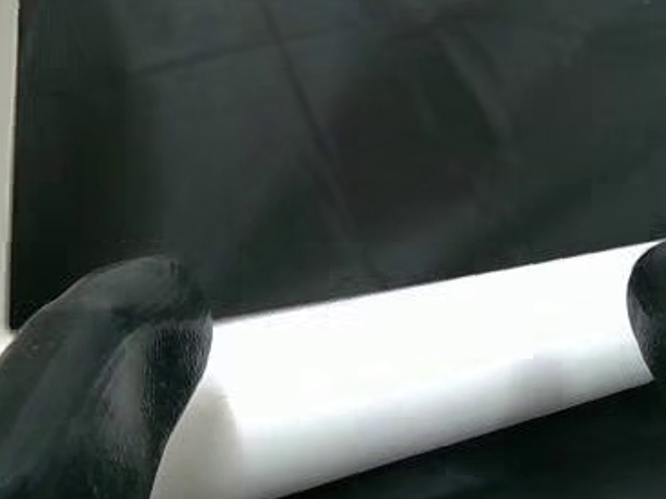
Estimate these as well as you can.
Prompt: Could you estimate how far the point at (372, 53) is from the camera?
a: 69 centimeters
b: 15 centimeters
c: 7 centimeters
d: 32 centimeters
Response: d

Prompt: Report the depth value at the point at (519, 108).
a: 15 centimeters
b: 28 centimeters
c: 4 centimeters
d: 8 centimeters
Response: b

Prompt: Which of the point at (321, 468) and the point at (459, 255) is at the greater distance from the camera?
a: the point at (321, 468)
b: the point at (459, 255)
Response: b

Prompt: Tell me how far into the scene the point at (386, 330) sits, measured from the camera.
a: 66 centimeters
b: 31 centimeters
c: 7 centimeters
d: 15 centimeters
Response: d

Prompt: Which one is more in the foreground, the point at (95, 277) or the point at (490, 152)?
a: the point at (490, 152)
b: the point at (95, 277)
Response: b

Prompt: Please estimate how far the point at (321, 468) lies from the point at (372, 53).
a: 10 centimeters
b: 47 centimeters
c: 22 centimeters
d: 5 centimeters
Response: c

